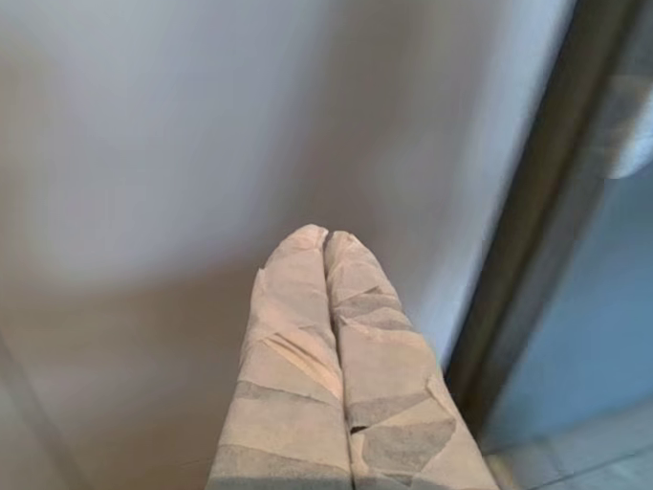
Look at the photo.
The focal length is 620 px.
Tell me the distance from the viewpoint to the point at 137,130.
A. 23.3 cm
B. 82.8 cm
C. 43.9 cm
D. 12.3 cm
C. 43.9 cm
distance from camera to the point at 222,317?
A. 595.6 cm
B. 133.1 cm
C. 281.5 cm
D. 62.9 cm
D. 62.9 cm
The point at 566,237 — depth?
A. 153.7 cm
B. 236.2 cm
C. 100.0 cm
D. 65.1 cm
D. 65.1 cm
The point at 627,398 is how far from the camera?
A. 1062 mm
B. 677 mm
A. 1062 mm
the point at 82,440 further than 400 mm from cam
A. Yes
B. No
A. Yes
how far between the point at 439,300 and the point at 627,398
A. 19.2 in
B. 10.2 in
A. 19.2 in
